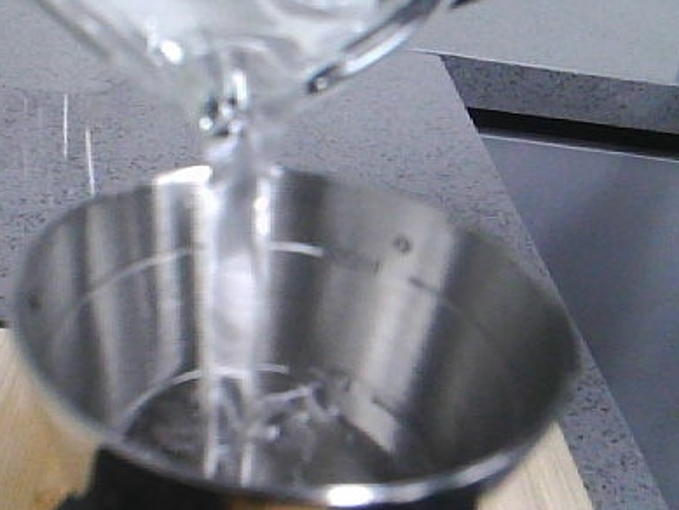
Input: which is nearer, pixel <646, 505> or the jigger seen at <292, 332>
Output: jigger seen at <292, 332>
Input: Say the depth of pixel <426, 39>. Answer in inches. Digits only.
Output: 27.8
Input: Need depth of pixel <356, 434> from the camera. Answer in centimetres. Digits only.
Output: 9.4
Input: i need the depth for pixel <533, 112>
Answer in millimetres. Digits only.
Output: 723
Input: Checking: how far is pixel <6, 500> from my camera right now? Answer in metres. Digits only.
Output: 0.220
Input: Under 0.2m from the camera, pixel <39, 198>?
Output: no
